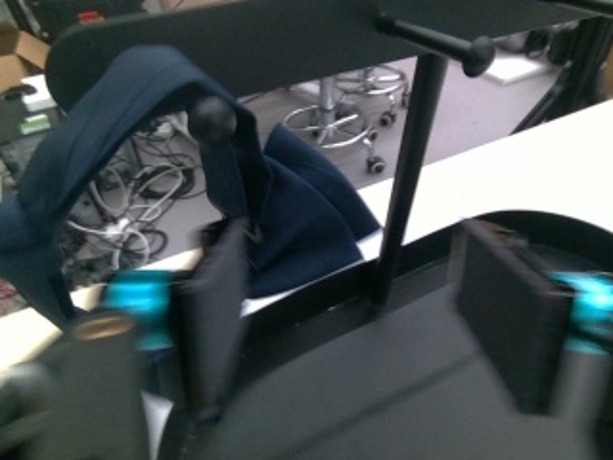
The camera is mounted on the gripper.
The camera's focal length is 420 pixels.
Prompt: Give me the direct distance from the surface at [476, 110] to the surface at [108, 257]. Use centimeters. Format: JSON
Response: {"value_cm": 160.3}

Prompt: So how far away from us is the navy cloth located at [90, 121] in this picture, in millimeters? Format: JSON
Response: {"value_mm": 96}

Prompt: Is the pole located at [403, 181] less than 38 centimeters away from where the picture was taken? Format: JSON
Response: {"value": true}

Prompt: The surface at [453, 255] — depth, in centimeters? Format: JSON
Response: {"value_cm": 29.6}

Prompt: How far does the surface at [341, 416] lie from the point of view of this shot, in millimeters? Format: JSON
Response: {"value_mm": 219}

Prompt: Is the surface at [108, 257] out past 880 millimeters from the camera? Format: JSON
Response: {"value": true}

